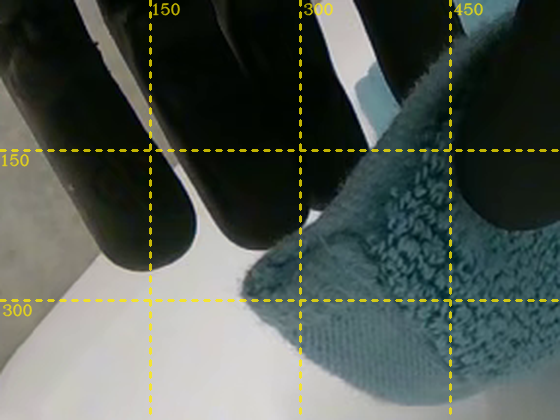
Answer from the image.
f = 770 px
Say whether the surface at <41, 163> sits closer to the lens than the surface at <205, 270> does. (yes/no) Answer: No.
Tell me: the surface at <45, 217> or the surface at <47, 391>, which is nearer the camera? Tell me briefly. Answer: It looks like the surface at <47, 391> is nearer.
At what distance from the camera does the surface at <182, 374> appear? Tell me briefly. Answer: The surface at <182, 374> sits about 408 millimetres away.
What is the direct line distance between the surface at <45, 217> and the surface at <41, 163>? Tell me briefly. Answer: Close to 47 millimetres.
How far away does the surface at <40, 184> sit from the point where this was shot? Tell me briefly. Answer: Around 667 millimetres.
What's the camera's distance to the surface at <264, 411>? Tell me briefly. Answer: Maybe 322 millimetres.
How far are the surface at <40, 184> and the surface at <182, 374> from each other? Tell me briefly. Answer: Somewhere around 317 millimetres.
